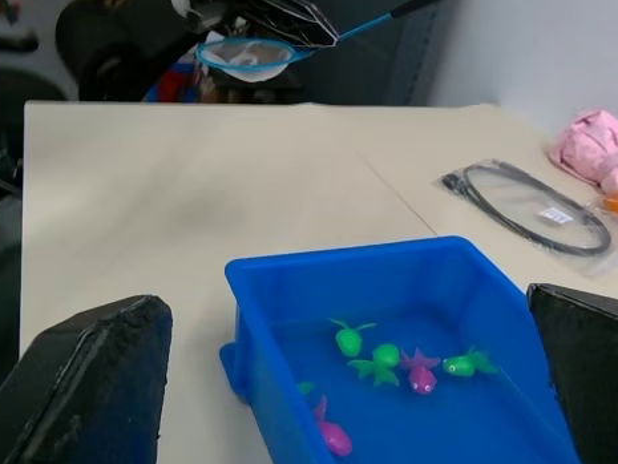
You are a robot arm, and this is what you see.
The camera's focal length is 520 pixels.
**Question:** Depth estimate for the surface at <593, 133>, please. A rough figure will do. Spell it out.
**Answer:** Thirty inches

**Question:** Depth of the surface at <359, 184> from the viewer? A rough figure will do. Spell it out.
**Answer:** Twenty-four inches

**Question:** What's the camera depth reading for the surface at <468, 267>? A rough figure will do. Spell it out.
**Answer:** Fifteen inches

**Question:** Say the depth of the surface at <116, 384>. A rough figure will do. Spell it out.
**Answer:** Three inches

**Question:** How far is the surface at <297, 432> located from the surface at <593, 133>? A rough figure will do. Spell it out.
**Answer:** Twenty-eight inches

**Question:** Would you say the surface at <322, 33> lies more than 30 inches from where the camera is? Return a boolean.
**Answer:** False

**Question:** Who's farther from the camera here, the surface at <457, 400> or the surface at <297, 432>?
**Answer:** The surface at <457, 400>

